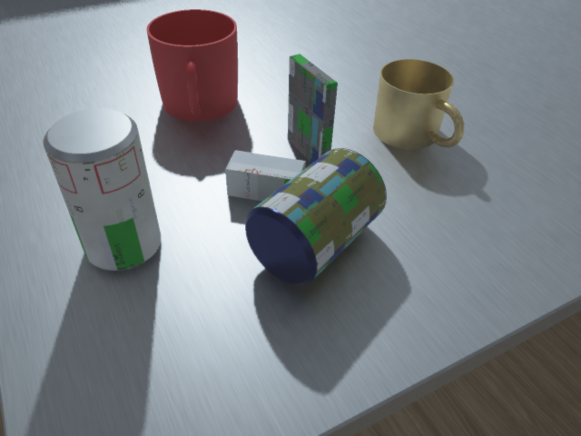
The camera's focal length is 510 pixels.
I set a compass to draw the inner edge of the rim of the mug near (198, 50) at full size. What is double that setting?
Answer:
Approximately 3.7in.
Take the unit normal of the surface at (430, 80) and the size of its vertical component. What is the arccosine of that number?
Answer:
Approximately 89 deg.
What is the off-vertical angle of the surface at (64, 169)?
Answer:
Approximately 0 deg.
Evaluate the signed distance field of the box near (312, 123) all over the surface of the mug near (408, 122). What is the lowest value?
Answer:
Approximately 3.1in.
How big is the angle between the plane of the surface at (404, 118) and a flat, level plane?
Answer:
Approximately 89 deg.
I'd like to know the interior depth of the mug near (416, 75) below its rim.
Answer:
Approximately 2.6in.
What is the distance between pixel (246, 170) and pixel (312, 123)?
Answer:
Approximately 3.4in.
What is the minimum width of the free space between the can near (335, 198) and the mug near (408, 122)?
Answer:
Approximately 4.7in.
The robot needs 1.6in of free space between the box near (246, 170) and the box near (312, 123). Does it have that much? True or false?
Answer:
False.
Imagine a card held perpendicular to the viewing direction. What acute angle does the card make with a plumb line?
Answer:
Approximately 44 deg.
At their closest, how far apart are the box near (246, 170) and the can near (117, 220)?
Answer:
Approximately 3.0in.
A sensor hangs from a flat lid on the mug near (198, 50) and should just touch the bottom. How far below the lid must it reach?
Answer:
Approximately 3.5in.
